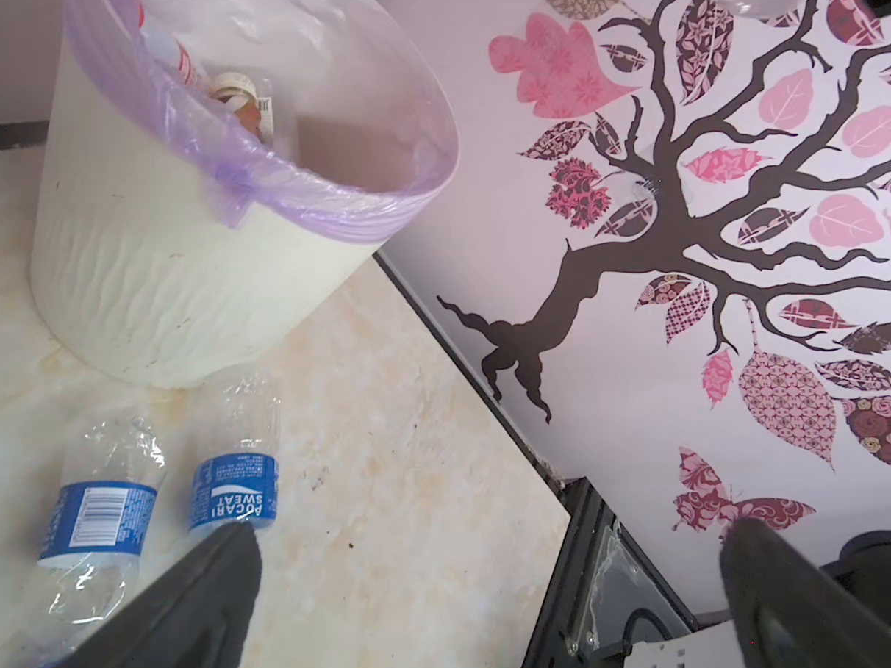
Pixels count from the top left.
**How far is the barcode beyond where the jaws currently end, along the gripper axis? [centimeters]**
around 17.1 centimetres

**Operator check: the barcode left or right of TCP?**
left

